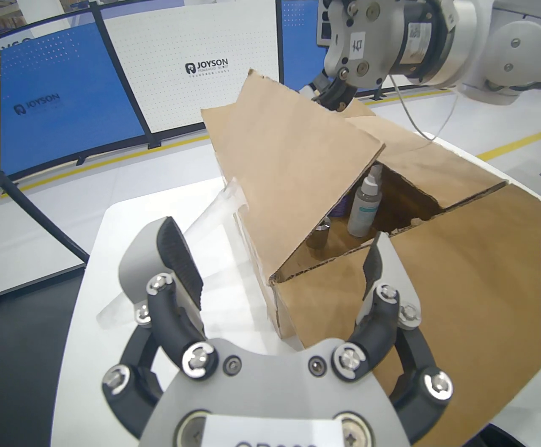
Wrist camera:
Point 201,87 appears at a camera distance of 2014 millimeters.
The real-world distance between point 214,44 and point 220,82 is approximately 318 millimeters.
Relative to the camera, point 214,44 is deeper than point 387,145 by 1532 millimeters.
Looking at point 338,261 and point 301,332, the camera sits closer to point 301,332.
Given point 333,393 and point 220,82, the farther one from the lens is point 220,82.
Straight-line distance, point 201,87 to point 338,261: 2467 millimeters.
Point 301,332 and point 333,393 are 75 millimeters apart.
